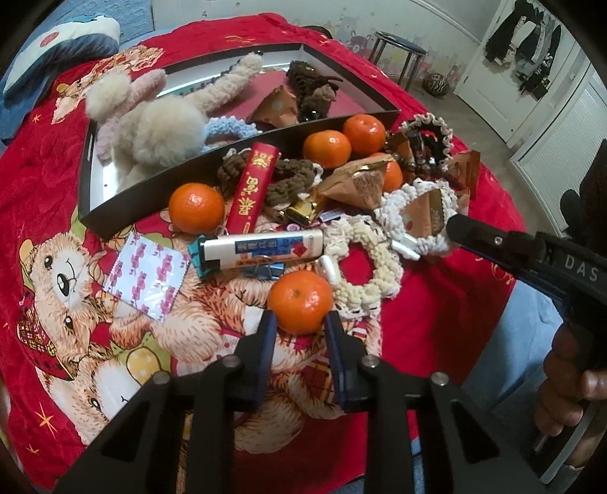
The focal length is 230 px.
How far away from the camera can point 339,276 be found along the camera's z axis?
146 millimetres

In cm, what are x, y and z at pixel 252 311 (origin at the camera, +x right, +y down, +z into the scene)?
(-3.0, 3.4, 14.2)

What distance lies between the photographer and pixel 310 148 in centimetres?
16.7

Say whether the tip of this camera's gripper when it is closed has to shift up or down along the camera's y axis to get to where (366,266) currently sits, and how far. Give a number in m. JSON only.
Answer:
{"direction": "up", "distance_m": 0.028}

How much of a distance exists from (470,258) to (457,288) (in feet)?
0.13

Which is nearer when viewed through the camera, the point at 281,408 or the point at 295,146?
the point at 281,408

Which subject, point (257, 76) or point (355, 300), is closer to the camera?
point (355, 300)

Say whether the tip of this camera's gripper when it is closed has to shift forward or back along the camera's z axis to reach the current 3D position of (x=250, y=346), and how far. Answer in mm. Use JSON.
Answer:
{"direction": "back", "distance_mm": 39}

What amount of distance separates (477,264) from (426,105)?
72.49 inches

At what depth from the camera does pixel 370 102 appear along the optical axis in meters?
0.23

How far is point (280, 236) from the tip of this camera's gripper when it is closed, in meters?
0.05

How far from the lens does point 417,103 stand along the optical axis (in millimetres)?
303

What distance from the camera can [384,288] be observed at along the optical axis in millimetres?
141

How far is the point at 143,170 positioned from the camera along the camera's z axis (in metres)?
0.14

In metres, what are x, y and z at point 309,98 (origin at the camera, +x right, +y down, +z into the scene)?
(0.008, -0.155, 0.192)

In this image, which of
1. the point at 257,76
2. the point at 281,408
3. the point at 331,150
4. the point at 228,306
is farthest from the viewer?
the point at 257,76

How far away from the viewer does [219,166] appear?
0.512ft

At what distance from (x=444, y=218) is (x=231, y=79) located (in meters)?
0.23

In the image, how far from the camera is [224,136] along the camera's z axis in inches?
7.30

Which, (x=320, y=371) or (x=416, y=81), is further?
(x=416, y=81)

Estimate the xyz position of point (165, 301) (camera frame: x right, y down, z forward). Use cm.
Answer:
(-8.9, 3.0, 13.3)

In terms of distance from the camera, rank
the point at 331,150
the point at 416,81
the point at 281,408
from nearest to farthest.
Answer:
the point at 281,408, the point at 331,150, the point at 416,81

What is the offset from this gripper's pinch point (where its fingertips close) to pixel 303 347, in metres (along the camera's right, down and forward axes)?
(0.002, 0.019, 0.002)

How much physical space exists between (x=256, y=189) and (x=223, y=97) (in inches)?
5.00

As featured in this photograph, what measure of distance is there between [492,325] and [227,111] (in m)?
0.34

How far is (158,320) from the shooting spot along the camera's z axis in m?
0.13

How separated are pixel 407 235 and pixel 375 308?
0.189ft
